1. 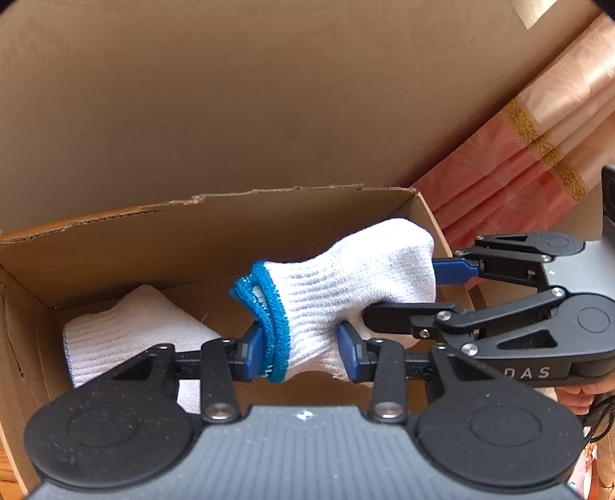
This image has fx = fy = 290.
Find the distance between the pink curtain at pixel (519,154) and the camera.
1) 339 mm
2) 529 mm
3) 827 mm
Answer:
2
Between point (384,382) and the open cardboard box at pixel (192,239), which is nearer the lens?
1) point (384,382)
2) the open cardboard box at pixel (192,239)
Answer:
1
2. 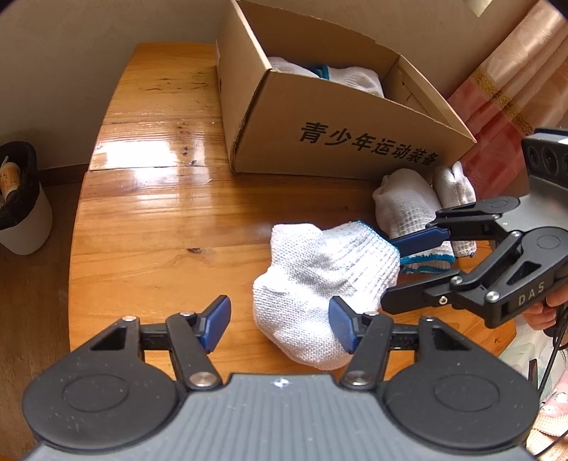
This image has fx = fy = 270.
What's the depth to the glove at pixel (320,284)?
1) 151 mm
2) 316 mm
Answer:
1
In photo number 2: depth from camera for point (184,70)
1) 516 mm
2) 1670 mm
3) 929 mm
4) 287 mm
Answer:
4
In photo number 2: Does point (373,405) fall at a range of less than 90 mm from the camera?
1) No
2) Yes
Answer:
2
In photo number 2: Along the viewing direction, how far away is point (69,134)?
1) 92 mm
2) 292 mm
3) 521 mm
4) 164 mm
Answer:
3
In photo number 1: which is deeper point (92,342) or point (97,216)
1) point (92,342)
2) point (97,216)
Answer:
1
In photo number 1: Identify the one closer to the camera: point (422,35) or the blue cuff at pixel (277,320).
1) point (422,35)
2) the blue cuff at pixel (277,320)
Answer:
2
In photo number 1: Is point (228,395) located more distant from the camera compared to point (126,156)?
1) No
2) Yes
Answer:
1
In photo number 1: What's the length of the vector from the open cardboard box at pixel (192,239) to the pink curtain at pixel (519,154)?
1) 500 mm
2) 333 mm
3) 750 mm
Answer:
3
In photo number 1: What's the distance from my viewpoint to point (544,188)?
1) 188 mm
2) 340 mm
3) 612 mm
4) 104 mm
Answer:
3
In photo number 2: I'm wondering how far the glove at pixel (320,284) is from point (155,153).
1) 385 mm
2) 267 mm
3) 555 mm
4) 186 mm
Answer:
4
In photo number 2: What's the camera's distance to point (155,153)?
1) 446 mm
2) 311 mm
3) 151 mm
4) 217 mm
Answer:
4
